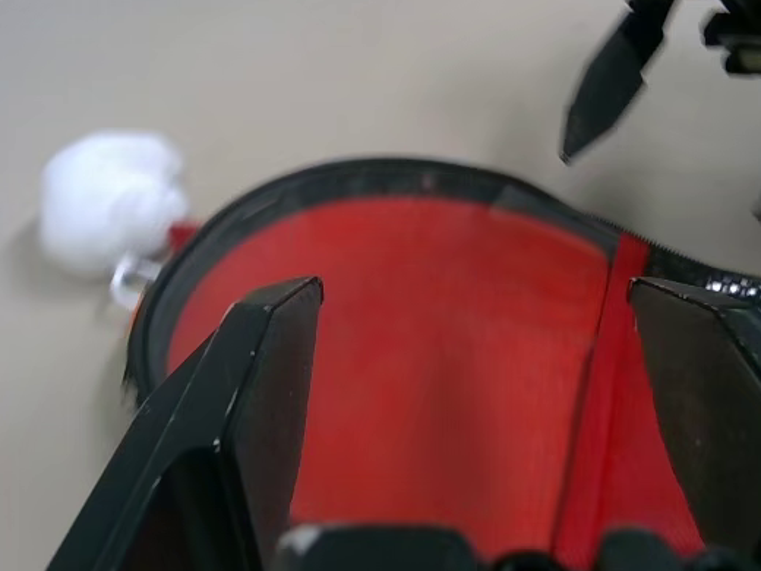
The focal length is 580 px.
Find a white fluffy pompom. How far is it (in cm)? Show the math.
Position in the image: (113, 199)
Edges: (114, 132), (114, 265)
Apparent span = 265 - 132 = 133 px
True span ≈ 5.4 cm
Depth = focal length × true span / apparent span = 580 × 5.4 / 133 = 23.5 cm
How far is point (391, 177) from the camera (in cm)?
23.8
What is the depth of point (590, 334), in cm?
20.5
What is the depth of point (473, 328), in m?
0.21
